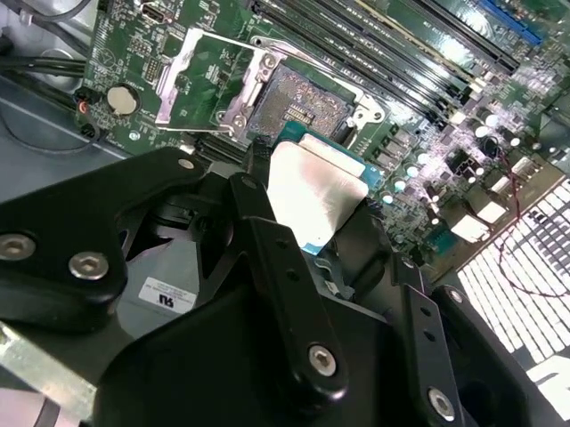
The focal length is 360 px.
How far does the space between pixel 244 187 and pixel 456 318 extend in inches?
2.87

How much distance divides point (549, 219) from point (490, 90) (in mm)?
92

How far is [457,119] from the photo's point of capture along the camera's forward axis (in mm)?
226

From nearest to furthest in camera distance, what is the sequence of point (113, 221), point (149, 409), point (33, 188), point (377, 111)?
point (149, 409)
point (113, 221)
point (33, 188)
point (377, 111)

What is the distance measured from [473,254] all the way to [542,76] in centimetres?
12.8

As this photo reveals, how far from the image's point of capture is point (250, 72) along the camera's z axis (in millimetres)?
230

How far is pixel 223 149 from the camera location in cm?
26.4

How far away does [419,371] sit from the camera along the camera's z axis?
0.071 m

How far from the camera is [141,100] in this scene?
249 mm

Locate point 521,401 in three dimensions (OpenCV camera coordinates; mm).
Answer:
(54, 43, 79)

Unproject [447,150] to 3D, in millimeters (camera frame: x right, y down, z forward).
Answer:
(120, -45, 257)

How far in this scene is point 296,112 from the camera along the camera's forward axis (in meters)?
0.245

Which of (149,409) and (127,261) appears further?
(127,261)

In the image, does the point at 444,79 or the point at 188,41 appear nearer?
the point at 188,41

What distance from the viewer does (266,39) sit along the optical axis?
0.221 m

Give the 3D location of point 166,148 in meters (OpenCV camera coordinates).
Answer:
(-0.035, -0.019, 0.105)

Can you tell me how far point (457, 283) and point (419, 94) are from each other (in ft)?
0.472

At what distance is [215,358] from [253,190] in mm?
55

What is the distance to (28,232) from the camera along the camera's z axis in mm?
61

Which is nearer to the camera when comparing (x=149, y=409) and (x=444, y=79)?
(x=149, y=409)

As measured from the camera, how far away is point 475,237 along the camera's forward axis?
26.2cm

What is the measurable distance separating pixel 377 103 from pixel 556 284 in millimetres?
154

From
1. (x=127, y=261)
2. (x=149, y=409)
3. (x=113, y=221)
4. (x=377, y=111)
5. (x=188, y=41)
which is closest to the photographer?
(x=149, y=409)
